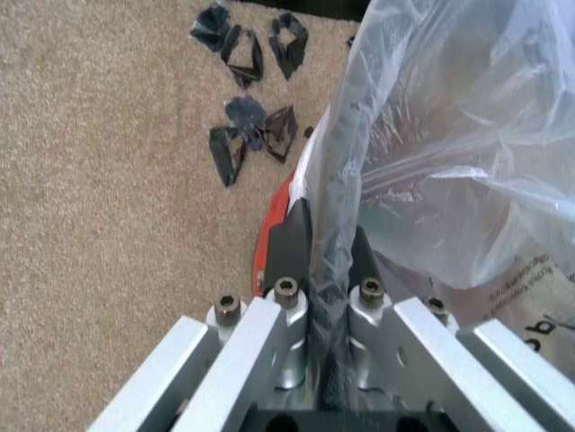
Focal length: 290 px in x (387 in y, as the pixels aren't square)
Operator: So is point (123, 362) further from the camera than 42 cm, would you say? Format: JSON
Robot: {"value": false}
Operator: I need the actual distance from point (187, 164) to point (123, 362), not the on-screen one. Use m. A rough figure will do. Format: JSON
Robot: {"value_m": 0.19}
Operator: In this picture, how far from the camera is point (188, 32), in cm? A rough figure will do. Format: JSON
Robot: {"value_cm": 40}
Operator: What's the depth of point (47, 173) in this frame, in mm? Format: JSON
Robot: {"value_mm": 334}
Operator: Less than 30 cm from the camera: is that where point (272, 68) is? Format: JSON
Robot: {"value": false}
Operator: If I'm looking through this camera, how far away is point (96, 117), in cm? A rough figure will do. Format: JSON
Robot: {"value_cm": 35}
